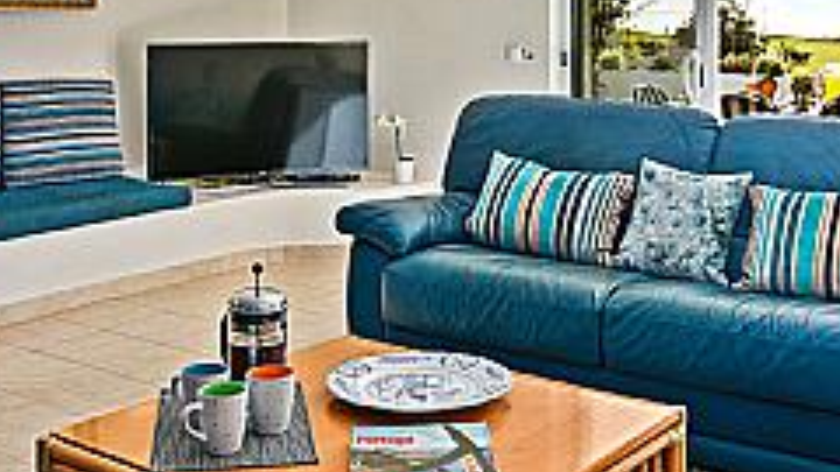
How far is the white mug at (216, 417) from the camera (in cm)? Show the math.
Opposite edges: (218, 378), (218, 458)
Actual size ≈ 15.5 cm
Size in the image = 458 - 378 = 80 px
Focal length ≈ 1300 px
Distance = focal length * actual size / size in the image = 1300 * 15.5 / 80 = 251.9 cm
